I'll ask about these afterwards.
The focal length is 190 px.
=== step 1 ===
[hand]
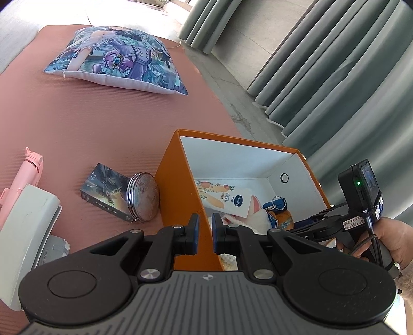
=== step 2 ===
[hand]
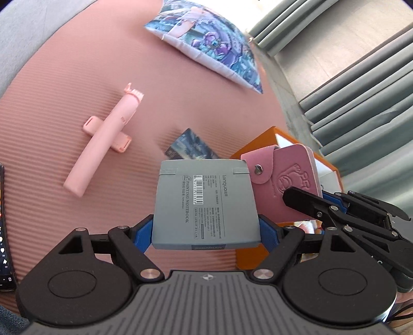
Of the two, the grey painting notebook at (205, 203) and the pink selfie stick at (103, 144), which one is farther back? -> pink selfie stick
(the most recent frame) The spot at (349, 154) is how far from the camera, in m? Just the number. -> 0.594
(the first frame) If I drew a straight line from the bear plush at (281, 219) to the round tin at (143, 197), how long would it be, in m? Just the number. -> 0.226
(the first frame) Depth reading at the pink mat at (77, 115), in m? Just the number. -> 0.313
